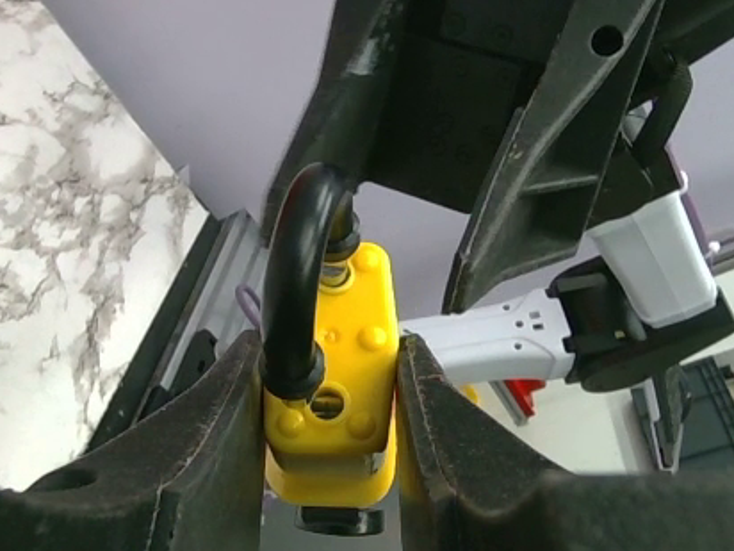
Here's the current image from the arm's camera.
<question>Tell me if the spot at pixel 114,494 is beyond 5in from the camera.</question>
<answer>no</answer>
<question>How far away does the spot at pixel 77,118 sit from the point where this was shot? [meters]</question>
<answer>0.637m</answer>
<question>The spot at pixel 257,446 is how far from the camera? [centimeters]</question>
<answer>12.0cm</answer>
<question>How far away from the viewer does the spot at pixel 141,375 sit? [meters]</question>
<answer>0.588m</answer>
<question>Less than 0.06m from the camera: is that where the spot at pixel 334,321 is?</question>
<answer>no</answer>
